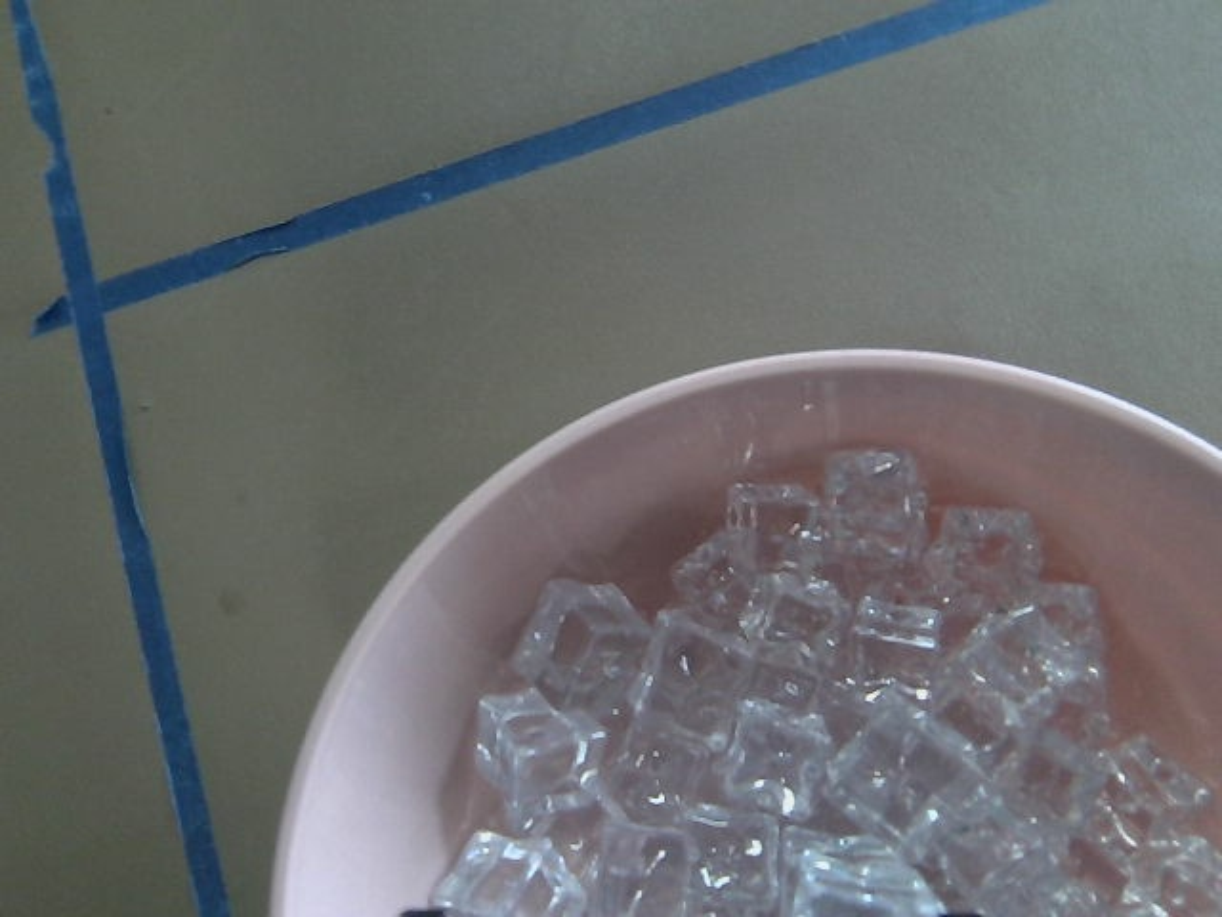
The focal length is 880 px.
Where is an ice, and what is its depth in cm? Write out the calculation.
Position in the image: (583, 640)
Edge pixels: (561, 705), (602, 586)
Span in the image = √((602 - 561)² + (705 - 586)²) = 126 px
Actual span ≈ 3.0 cm
Depth = focal length · actual span / span in the image = 880 · 3.0 / 126 = 21.0 cm
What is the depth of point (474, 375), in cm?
25.9
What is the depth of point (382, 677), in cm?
16.5
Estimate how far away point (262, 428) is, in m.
0.265
